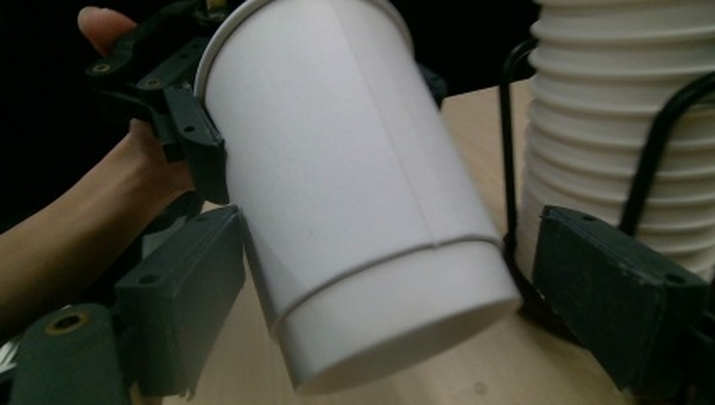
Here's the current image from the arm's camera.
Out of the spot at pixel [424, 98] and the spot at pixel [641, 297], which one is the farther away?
The spot at pixel [424, 98]
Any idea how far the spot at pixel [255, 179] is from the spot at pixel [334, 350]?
4.7 cm
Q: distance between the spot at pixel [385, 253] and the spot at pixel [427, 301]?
1.3 cm
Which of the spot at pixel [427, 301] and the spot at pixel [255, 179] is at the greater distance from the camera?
The spot at pixel [255, 179]
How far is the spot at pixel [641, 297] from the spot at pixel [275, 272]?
7.4 cm
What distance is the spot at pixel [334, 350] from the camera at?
7.7 cm
